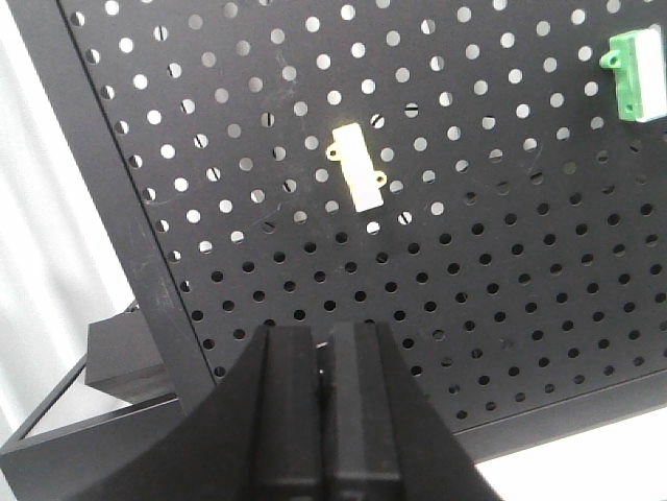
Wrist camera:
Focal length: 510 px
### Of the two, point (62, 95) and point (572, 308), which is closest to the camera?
Between point (62, 95) and point (572, 308), the one closer to the camera is point (62, 95).

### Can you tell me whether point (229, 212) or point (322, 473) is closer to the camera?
Out of point (229, 212) and point (322, 473), closest to the camera is point (322, 473).

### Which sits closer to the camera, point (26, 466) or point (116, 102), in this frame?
When point (26, 466) and point (116, 102) are compared by distance to the camera, the closer is point (116, 102).

